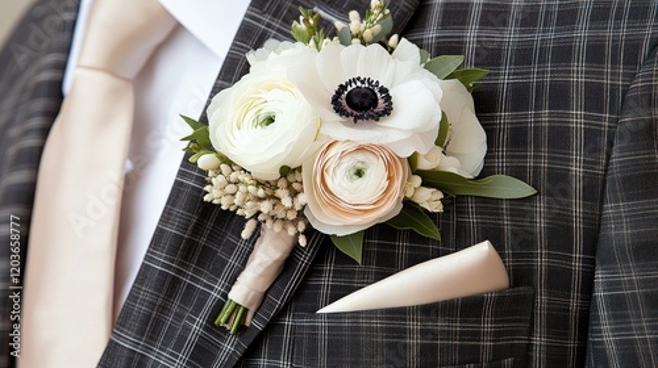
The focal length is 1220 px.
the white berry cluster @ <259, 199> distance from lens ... 0.516 m
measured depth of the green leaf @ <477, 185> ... 0.530 m
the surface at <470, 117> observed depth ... 0.529 m
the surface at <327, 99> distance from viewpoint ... 0.501 m
